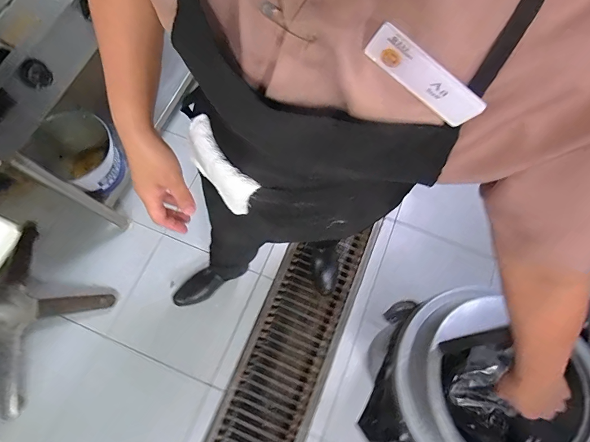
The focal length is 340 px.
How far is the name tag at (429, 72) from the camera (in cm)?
20.4
